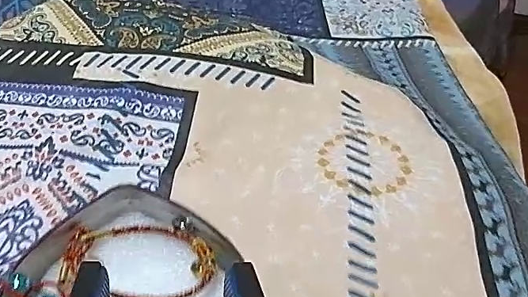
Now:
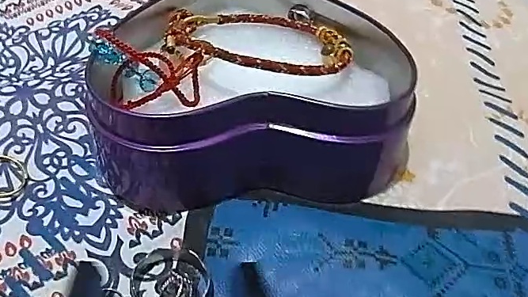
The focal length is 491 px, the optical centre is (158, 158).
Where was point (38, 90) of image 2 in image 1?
out of view
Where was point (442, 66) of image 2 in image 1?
[320, 256]
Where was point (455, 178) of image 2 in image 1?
out of view
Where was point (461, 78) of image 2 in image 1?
[334, 266]
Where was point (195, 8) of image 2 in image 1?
[95, 221]
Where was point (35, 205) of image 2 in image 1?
out of view
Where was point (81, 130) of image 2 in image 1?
out of view
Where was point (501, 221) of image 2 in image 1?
out of view
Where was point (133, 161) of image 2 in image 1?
out of view
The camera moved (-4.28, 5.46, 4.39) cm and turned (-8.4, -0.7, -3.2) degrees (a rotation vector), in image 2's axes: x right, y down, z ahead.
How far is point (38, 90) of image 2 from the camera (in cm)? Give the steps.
Same point in image 1: out of view, so can't triangulate
Depth by eye ~ 18.4 cm
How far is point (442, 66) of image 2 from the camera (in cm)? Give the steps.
Same point in image 1: (320, 256)
Lens distortion: too large to triangulate
Depth by eye ~ 17.6 cm
